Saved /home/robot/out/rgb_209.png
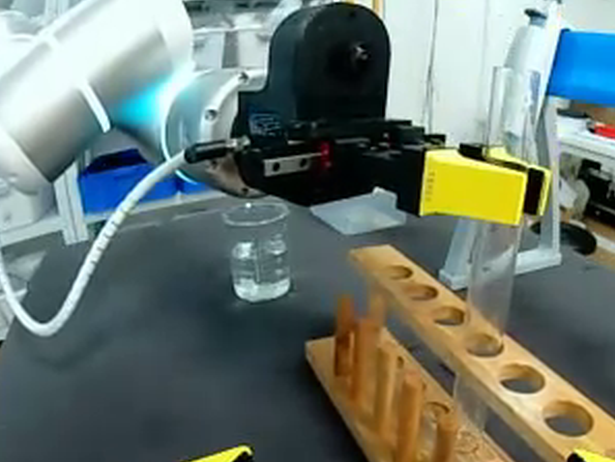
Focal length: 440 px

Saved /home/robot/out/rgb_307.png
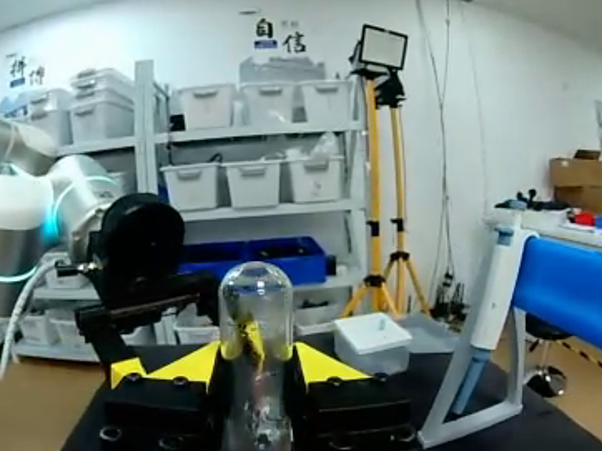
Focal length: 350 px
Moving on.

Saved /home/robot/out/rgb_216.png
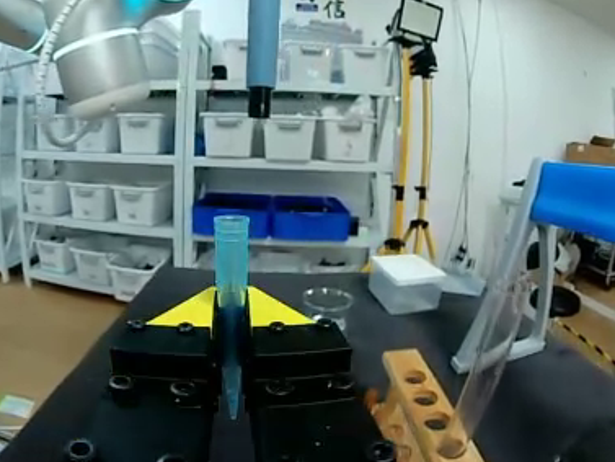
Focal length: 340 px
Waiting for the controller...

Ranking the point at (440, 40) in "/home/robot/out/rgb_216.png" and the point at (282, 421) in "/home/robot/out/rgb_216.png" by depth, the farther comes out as the point at (440, 40) in "/home/robot/out/rgb_216.png".
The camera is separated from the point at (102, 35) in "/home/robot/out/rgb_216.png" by 0.251 m.
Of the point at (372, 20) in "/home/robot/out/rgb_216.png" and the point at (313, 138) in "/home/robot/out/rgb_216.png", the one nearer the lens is the point at (313, 138) in "/home/robot/out/rgb_216.png".
